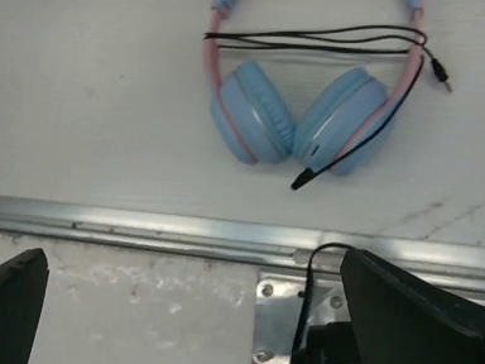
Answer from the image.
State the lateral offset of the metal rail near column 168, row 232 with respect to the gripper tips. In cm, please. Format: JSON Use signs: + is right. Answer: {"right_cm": -2.5}
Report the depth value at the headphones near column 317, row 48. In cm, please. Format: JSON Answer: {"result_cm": 43.3}
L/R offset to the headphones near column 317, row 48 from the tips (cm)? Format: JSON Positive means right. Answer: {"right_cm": 10.9}
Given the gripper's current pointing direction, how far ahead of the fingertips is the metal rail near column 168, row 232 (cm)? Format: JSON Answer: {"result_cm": 20.3}
